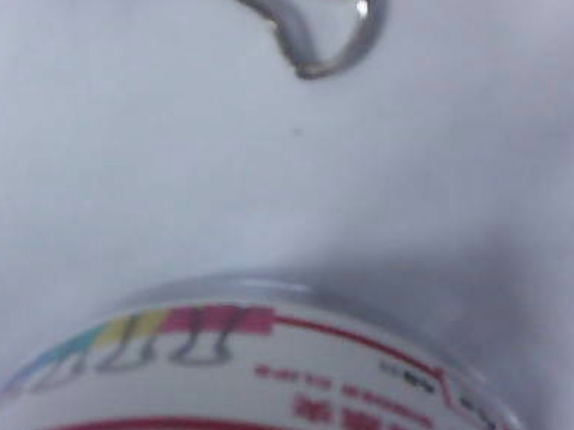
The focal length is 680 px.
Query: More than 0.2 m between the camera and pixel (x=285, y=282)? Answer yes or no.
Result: No
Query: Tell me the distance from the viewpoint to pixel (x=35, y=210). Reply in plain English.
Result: I'd estimate 0.103 m.
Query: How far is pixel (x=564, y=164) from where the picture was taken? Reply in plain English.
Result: Looks like 0.093 m.
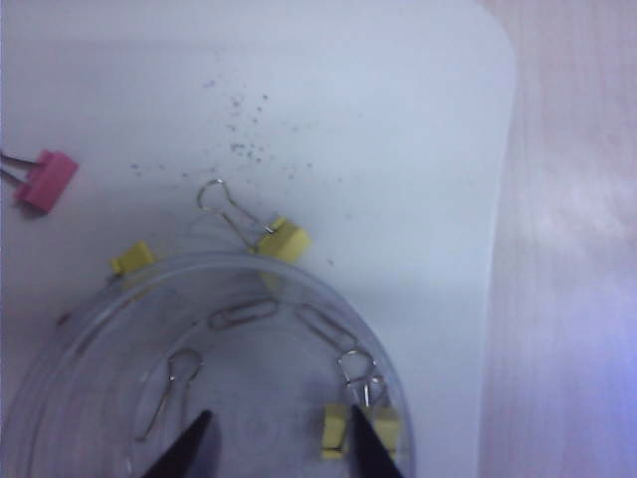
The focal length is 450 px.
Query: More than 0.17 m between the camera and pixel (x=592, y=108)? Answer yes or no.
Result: Yes
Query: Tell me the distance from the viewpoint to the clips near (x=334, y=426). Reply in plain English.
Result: I'd estimate 0.160 m.
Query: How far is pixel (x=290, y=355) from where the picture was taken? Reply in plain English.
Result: Looks like 0.175 m.
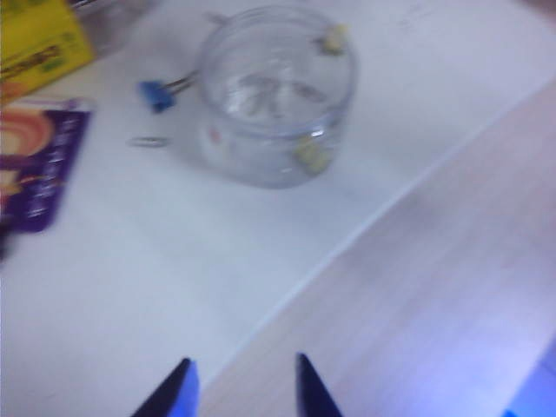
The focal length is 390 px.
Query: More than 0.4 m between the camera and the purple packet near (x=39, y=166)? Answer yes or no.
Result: No
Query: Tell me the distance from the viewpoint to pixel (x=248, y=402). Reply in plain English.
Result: I'd estimate 0.275 m.
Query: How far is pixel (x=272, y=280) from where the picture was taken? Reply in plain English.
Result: Looks like 0.252 m.
